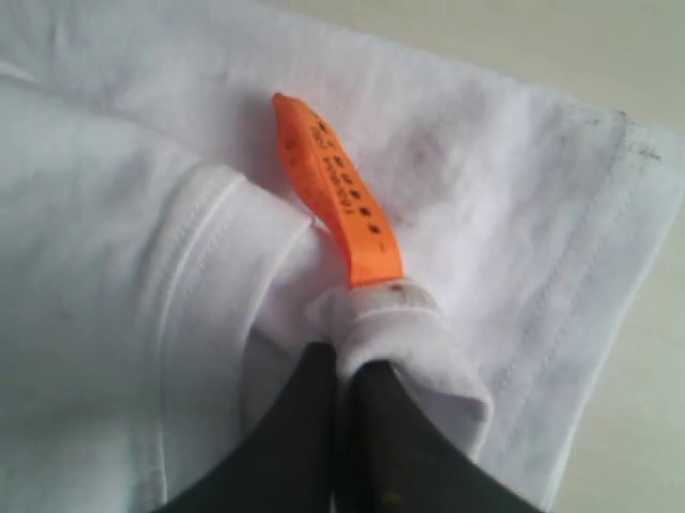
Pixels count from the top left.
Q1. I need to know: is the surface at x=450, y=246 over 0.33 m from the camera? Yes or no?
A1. No

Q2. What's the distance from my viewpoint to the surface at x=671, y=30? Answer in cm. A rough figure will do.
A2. About 15 cm

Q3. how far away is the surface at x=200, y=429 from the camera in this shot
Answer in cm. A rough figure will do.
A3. About 13 cm

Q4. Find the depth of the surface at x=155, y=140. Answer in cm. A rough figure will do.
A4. About 13 cm

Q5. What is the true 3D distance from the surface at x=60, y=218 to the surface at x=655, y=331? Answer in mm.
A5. About 160 mm

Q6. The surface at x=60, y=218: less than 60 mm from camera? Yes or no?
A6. No

